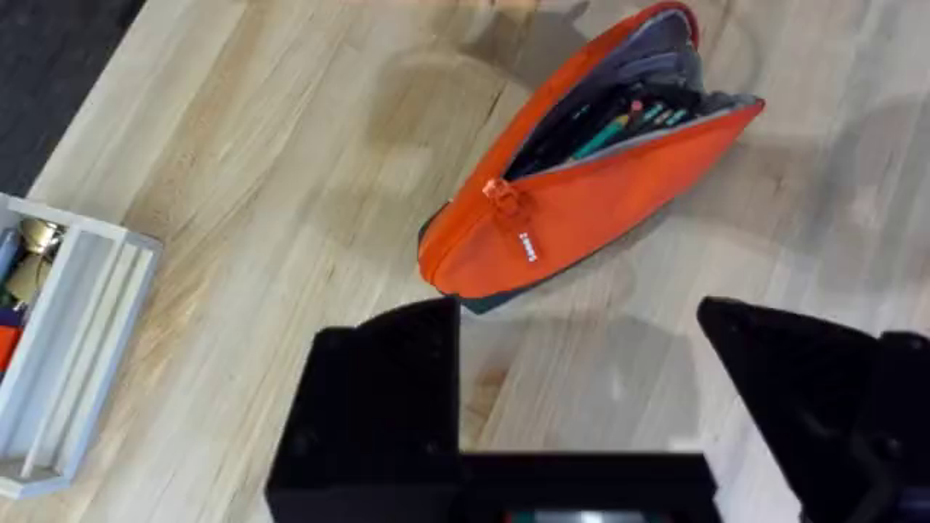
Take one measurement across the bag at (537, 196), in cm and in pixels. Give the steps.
Actual size: about 22.8 cm
Edge pixels: (430, 283), (699, 66)
Size in the image = sqrt((699 - 430)^2 + (283 - 66)^2) = 346 px
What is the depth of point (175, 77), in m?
0.43
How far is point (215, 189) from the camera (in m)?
0.41
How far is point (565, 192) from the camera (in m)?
0.30
